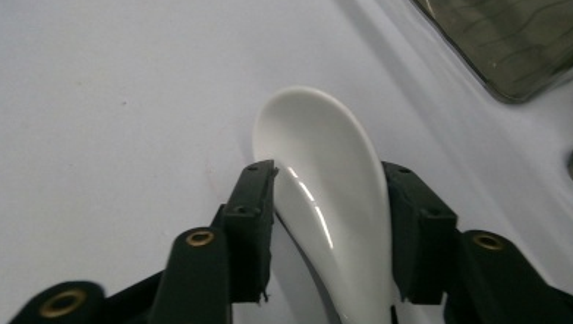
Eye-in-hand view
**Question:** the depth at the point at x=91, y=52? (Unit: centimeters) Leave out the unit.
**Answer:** 13.9

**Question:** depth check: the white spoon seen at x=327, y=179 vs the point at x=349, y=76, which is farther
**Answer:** point at x=349, y=76

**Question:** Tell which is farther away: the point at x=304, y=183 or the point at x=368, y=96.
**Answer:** point at x=368, y=96

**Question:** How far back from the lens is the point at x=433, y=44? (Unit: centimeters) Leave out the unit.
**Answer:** 13.4

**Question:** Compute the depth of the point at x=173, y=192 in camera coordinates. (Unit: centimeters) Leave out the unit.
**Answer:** 11.5

